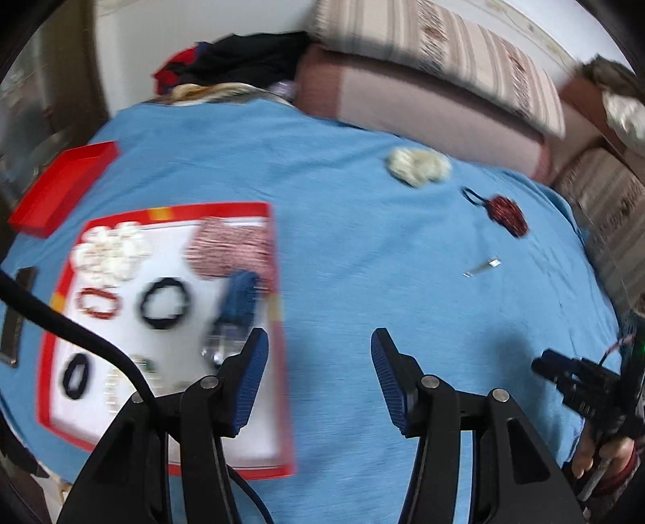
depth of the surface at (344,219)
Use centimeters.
30.2 centimeters

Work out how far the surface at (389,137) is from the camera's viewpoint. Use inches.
18.9 inches

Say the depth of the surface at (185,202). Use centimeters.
28.0 centimeters

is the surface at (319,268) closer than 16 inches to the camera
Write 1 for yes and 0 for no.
1

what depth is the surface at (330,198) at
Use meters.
0.322 meters

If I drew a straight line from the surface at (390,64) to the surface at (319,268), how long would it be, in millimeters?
513 millimeters

